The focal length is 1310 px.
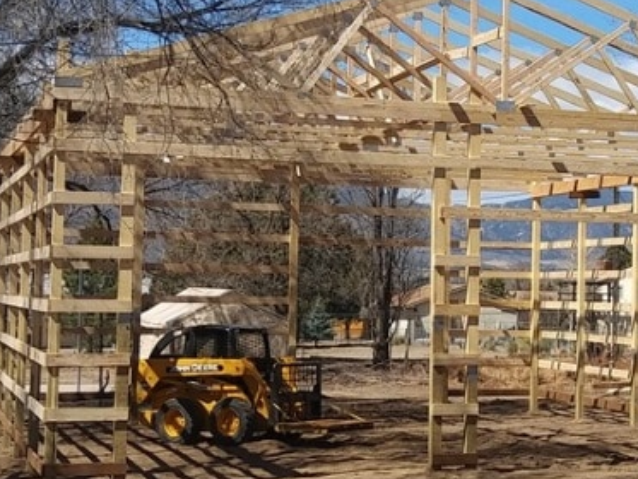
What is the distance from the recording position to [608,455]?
1595cm

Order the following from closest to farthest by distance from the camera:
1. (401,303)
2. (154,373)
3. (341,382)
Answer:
1. (154,373)
2. (341,382)
3. (401,303)

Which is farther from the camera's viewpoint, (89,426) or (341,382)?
(341,382)

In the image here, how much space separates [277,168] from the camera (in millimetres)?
18224

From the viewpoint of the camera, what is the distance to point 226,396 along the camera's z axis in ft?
57.1

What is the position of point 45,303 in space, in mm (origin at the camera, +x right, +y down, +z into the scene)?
(-2948, 697, 14426)

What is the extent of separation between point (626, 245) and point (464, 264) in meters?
9.00

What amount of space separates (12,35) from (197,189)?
1890 cm

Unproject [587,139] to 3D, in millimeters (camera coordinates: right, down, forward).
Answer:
(3412, -1275, 16423)

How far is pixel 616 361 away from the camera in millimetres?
24376

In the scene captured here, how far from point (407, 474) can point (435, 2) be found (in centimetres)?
562

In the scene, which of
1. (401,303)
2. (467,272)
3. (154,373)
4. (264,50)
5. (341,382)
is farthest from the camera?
(401,303)

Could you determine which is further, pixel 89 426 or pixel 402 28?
pixel 89 426

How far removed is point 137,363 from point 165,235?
2229 millimetres

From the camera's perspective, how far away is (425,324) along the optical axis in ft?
197

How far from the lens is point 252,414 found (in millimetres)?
17376

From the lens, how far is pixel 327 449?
56.1ft

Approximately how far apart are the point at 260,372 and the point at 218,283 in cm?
1741

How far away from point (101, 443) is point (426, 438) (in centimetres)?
449

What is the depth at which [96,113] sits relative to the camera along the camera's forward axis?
10.2m

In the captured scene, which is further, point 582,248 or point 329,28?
point 582,248

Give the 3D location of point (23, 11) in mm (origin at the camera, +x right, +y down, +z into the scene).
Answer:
(-1765, -1368, 8036)

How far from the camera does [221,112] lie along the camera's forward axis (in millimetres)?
11672
